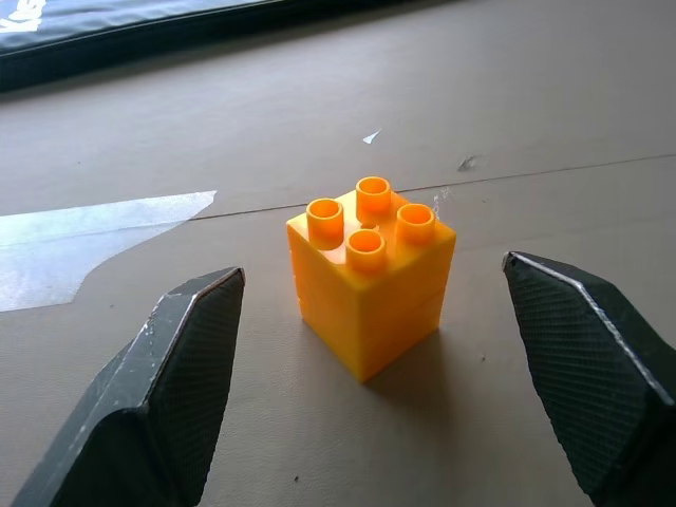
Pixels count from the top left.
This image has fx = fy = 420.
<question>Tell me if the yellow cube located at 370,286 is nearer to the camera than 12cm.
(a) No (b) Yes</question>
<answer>(b)</answer>
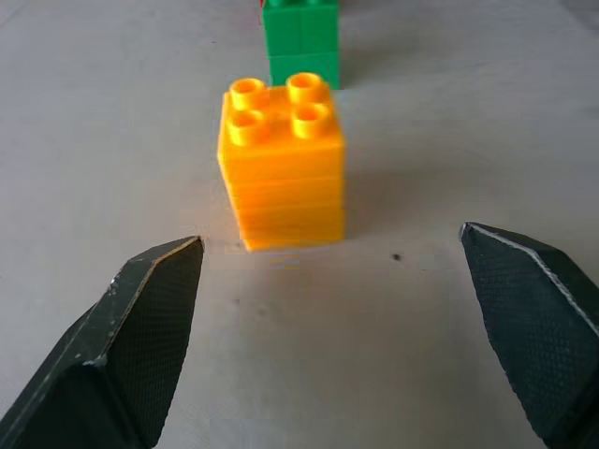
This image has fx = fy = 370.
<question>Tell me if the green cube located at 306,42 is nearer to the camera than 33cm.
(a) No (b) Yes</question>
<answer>(b)</answer>
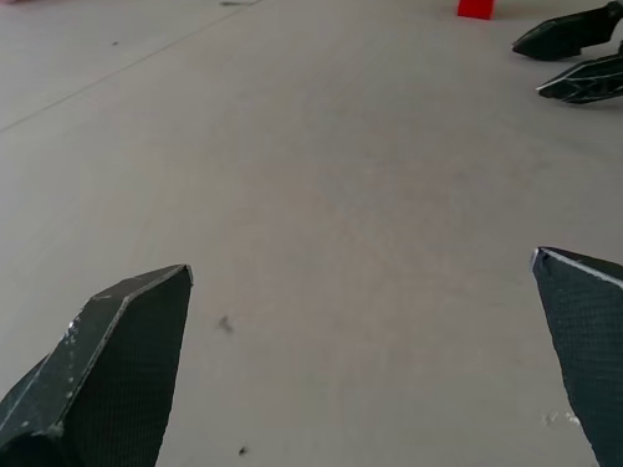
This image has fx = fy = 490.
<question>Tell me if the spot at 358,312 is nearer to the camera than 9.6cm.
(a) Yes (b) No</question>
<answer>(b)</answer>
